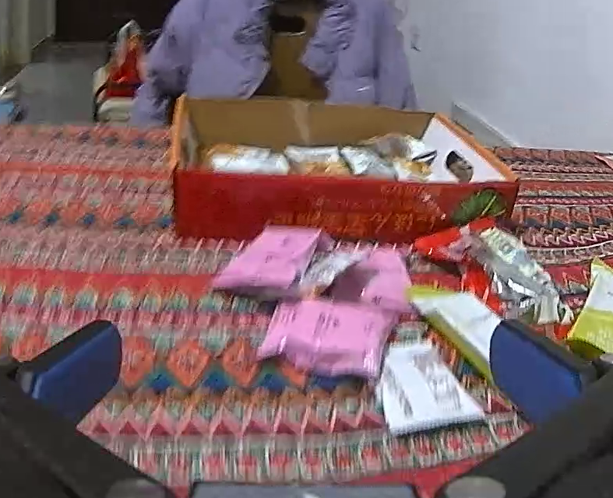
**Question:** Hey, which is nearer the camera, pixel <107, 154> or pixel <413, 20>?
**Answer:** Pixel <107, 154>.

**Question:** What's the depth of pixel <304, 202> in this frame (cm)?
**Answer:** Roughly 50.6cm.

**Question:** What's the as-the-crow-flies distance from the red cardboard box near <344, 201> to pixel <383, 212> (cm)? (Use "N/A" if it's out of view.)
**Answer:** Roughly 4.0cm.

